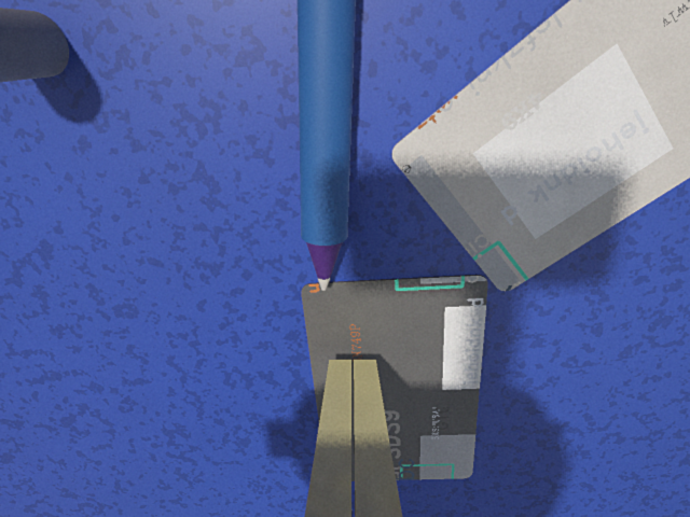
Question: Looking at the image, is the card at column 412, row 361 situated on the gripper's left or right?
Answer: Right

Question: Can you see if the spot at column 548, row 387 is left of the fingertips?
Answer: No

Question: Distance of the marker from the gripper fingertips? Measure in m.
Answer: 0.072 m

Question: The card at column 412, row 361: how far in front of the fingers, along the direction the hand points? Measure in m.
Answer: 0.005 m

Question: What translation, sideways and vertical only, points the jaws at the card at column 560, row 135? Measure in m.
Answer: Right by 0.050 m, up by 0.068 m

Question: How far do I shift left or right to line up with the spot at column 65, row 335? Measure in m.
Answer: Left by 0.091 m

